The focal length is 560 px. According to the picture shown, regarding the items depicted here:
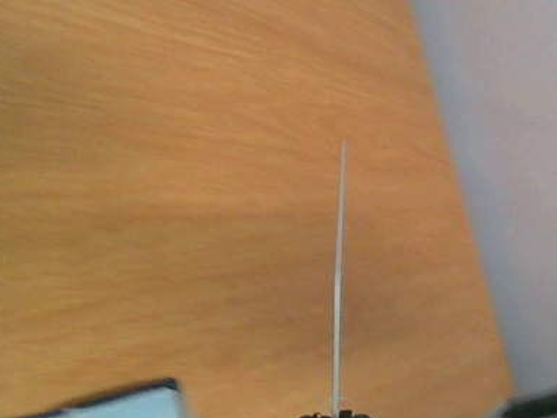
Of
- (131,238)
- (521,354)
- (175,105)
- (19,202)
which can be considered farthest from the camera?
(521,354)

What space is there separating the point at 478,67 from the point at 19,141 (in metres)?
0.640

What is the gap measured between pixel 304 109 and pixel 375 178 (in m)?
0.116

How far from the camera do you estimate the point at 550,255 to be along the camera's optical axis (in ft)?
2.305

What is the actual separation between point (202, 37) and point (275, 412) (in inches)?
11.72

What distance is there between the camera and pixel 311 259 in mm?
479

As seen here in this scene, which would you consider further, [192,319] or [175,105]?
[175,105]

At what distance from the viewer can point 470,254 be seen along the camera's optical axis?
71.3 cm

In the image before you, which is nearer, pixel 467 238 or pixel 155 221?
pixel 155 221

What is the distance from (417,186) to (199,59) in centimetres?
31.9

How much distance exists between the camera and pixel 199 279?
0.388m

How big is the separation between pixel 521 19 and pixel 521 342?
1.435 ft

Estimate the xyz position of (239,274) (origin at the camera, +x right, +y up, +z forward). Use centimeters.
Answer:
(-2.8, -4.8, 41.6)

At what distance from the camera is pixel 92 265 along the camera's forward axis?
0.336 meters

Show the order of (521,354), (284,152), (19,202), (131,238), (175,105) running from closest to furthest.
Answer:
1. (19,202)
2. (131,238)
3. (175,105)
4. (284,152)
5. (521,354)

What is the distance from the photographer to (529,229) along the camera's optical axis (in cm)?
72.2

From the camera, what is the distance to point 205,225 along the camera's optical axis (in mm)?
408

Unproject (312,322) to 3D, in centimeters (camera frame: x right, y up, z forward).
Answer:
(2.9, -9.4, 45.6)

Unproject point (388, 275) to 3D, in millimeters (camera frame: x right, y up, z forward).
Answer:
(112, -67, 558)

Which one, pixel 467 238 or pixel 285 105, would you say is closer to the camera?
pixel 285 105

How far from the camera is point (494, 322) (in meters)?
0.708

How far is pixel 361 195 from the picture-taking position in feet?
1.857

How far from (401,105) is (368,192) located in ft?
0.560
